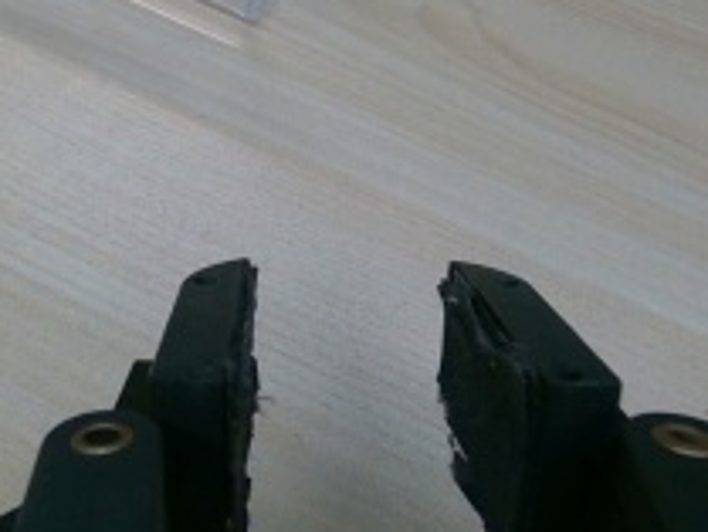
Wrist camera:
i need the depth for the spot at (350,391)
About 143 mm
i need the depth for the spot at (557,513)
About 77 mm
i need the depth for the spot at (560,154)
About 177 mm
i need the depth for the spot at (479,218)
About 166 mm
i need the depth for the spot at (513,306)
About 89 mm
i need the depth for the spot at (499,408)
About 82 mm
